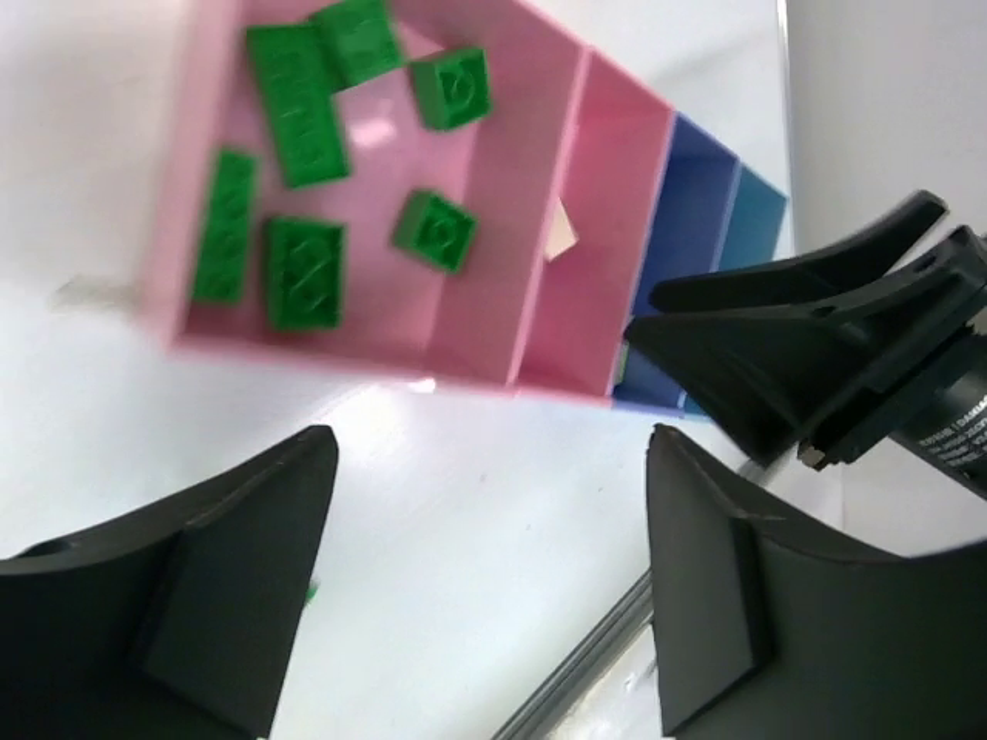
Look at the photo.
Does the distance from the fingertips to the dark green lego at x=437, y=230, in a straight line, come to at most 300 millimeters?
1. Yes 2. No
1.

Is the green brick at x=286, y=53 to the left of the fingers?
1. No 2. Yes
2.

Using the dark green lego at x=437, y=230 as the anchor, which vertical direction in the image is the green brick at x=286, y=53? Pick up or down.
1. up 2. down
1.

